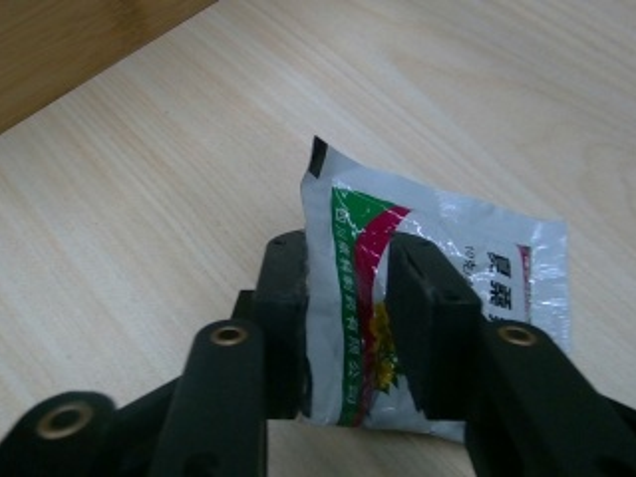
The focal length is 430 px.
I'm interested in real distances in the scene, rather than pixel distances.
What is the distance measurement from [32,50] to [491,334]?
16.2cm

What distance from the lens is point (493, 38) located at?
0.171 metres

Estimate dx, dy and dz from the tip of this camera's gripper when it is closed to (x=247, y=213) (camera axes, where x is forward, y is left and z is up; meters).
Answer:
(0.026, 0.029, 0.014)

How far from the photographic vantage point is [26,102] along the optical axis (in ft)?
0.495

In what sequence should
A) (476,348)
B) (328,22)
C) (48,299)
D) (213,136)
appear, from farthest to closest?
(328,22) → (213,136) → (48,299) → (476,348)

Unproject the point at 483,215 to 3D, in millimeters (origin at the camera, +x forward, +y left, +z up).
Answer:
(120, -46, 6)

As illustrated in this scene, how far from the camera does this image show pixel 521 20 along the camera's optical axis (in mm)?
175

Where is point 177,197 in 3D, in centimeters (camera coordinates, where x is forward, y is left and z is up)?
(14.1, 4.6, 1.3)

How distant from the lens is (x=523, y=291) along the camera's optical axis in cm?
10.4

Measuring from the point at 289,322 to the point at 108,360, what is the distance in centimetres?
7.4

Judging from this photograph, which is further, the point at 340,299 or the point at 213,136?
the point at 213,136

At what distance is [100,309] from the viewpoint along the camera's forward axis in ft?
0.411

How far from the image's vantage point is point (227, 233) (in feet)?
0.445

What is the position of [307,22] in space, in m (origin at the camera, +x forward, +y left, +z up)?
(0.175, 0.004, 0.088)

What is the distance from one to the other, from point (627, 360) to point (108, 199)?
16.2cm

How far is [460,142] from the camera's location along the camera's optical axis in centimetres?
15.0

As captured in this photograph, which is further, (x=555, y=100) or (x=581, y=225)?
(x=555, y=100)

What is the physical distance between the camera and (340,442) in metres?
0.111

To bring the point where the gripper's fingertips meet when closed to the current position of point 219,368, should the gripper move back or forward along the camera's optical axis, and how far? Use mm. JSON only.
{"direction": "back", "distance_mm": 52}

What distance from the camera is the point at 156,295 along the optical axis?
0.127 m

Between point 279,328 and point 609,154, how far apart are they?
13.7 cm

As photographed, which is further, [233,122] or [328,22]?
[328,22]

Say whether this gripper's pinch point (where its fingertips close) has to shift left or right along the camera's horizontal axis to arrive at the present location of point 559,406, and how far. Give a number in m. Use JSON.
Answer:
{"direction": "right", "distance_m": 0.023}

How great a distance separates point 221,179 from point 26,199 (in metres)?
0.065

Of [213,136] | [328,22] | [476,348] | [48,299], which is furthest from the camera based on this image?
[328,22]

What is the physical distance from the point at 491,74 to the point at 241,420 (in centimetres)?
15.8

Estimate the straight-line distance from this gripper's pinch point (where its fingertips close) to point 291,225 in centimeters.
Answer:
3.1
